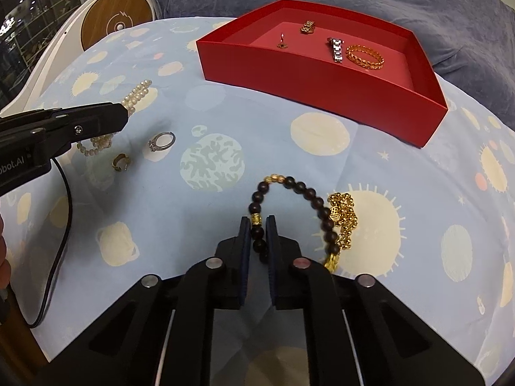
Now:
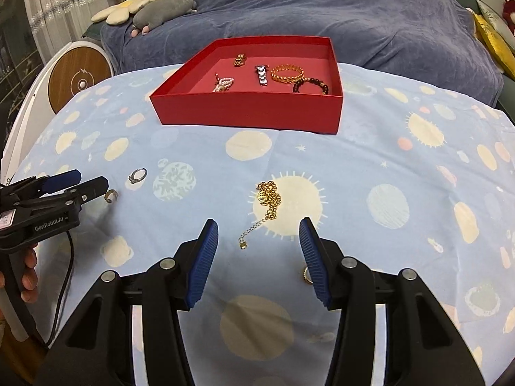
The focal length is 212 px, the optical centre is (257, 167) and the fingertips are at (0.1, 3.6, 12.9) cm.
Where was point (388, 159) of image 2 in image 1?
[466, 195]
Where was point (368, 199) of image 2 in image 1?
[442, 241]
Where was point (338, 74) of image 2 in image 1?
[434, 76]
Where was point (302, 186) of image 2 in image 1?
[383, 209]
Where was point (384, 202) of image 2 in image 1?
[454, 247]
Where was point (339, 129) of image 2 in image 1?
[427, 143]
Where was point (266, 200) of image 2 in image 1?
[340, 220]
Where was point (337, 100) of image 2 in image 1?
[435, 107]
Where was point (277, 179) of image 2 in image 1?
[355, 192]
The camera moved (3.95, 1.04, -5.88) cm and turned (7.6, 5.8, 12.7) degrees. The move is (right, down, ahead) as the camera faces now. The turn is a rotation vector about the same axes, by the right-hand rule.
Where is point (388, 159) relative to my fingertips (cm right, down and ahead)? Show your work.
Match in image 1: (466, 195)
Lens distortion: too large to triangulate
Depth ≈ 19.7 cm
Right of the camera ≈ 14.2 cm
Down from the camera ≈ -0.9 cm
From the fingertips = (right, down, depth) − fingertips = (14.2, -0.9, 19.7) − (0.1, 3.6, 12.9) = (14.1, -4.5, 6.8) cm
Between the fingers? no
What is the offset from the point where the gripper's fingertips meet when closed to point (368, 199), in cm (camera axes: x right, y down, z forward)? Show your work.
Match in image 1: (442, 241)
Lens distortion: too large to triangulate
Depth ≈ 17.2 cm
Right of the camera ≈ 10.1 cm
Down from the camera ≈ 2.9 cm
From the fingertips = (right, down, depth) − fingertips = (10.1, 2.9, 17.2) − (0.1, 3.6, 12.9) = (10.0, -0.7, 4.3) cm
Between the fingers? no
